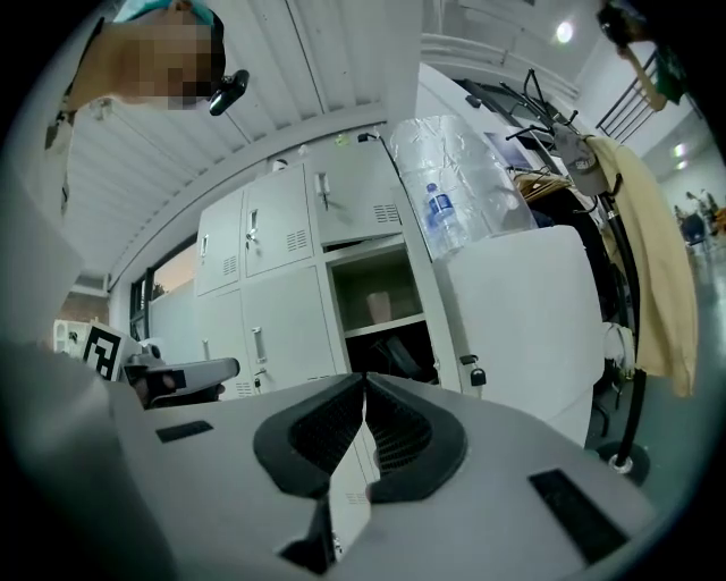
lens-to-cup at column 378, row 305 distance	542 mm.
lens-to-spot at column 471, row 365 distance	206 mm.
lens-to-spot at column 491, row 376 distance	287 mm.
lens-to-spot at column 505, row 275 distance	308 mm.
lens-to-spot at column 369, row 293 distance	852 mm.
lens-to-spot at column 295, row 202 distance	543 mm.
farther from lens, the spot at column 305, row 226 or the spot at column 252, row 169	The spot at column 252, row 169.
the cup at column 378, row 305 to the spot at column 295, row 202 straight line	459 mm.
